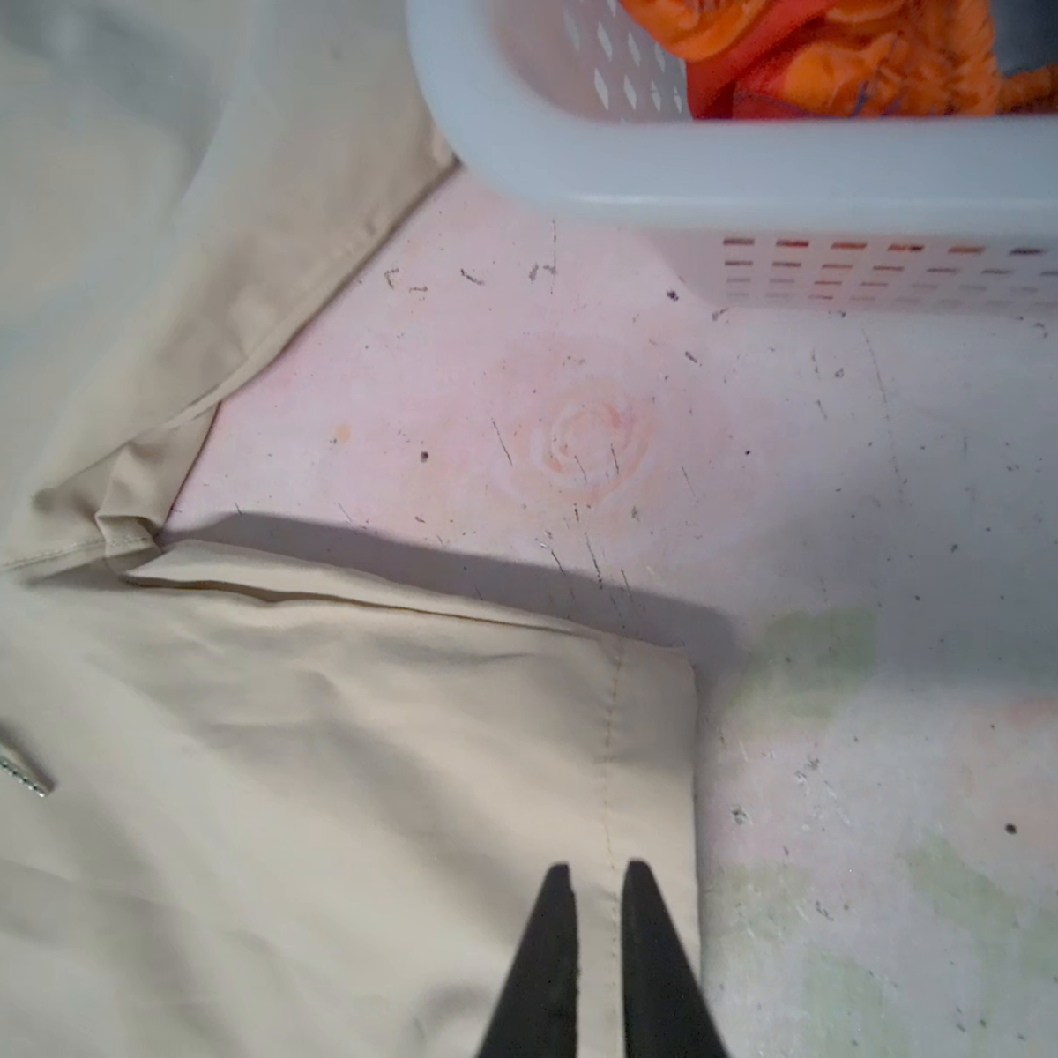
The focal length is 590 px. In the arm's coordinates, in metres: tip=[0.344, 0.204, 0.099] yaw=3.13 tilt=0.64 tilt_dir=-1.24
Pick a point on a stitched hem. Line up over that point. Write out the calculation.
Stitched hem: pixel (610, 729)
Where the gripper would land: (645, 778)
Gap right in the picture ≈ -0.009 m
Gap up in the picture ≈ 0.012 m
Picture right, in the arm's axes = (cos(yaw), sin(yaw)) = (cos(3.13), sin(3.13)) = (-1.000, 0.012)
Picture up, in the arm's axes = (-sin(yaw), cos(yaw)) = (-0.012, -1.000)
Move = gap right * picture right + gap up * picture up = -0.009 * (-1.000, 0.012) + 0.012 * (-0.012, -1.000) = (0.009, -0.012) m
Target = tip + move = (0.344, 0.204) + (0.009, -0.012) = (0.353, 0.192) m
Length of the move = sqrt(0.009^2 + (-0.012)^2) = 0.015 m
Lined up already (within 0.02 m)? 0.015 < 0.02, so yes
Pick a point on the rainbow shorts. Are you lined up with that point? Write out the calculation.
Rainbow shorts: pixel (829, 55)
Where the gripper would land: (645, 778)
Gap right in the picture ≈ 0.045 m
Gap up in the picture ≈ 0.137 m
Picture right, in the arm's axes = (cos(yaw), sin(yaw)) = (cos(3.13), sin(3.13)) = (-1.000, 0.012)
Picture up, in the arm's axes = (-sin(yaw), cos(yaw)) = (-0.012, -1.000)
Move = gap right * picture right + gap up * picture up = 0.045 * (-1.000, 0.012) + 0.137 * (-0.012, -1.000) = (-0.047, -0.136) m
Target = tip + move = (0.344, 0.204) + (-0.047, -0.136) = (0.297, 0.068) m
Length of the move = sqrt((-0.047)^2 + (-0.136)^2) = 0.144 m
Lined up (within 0.02 m)? 0.144 >= 0.02, so no
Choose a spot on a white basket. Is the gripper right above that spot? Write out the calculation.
White basket: pixel (921, 166)
Where the gripper would land: (645, 778)
Gap right in the picture ≈ 0.050 m
Gap up in the picture ≈ 0.093 m
Picture right, in the arm's axes = (cos(yaw), sin(yaw)) = (cos(3.13), sin(3.13)) = (-1.000, 0.012)
Picture up, in the arm's axes = (-sin(yaw), cos(yaw)) = (-0.012, -1.000)
Move = gap right * picture right + gap up * picture up = 0.050 * (-1.000, 0.012) + 0.093 * (-0.012, -1.000) = (-0.051, -0.092) m
Target = tip + move = (0.344, 0.204) + (-0.051, -0.092) = (0.293, 0.112) m
Length of the move = sqrt((-0.051)^2 + (-0.092)^2) = 0.105 m
Lined up (within 0.02 m)? 0.105 >= 0.02, so no
